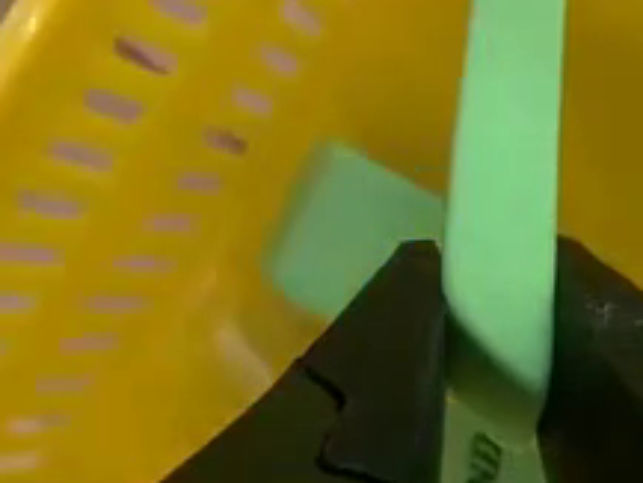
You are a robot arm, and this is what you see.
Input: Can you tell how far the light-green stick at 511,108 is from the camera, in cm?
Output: Estimated at 10.6 cm.
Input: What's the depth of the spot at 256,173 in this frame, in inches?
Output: About 5.7 in.
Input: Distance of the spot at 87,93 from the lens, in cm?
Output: That's 10.9 cm.
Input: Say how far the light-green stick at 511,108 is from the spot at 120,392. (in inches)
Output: Best guess: 3.1 in.
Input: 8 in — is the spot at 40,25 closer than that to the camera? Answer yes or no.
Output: Yes.
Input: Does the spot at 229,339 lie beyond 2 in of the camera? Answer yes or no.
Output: Yes.
